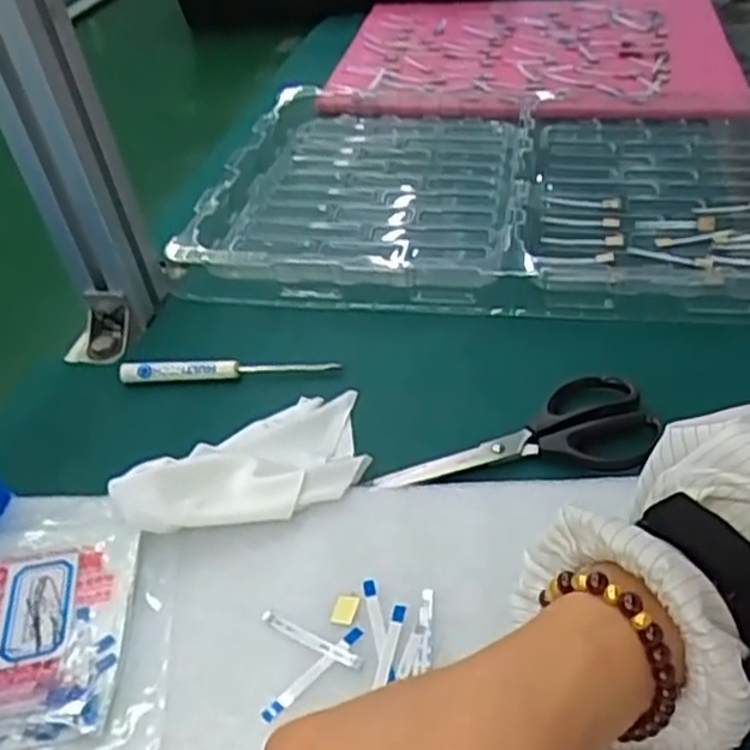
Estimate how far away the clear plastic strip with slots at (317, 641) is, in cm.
33.1
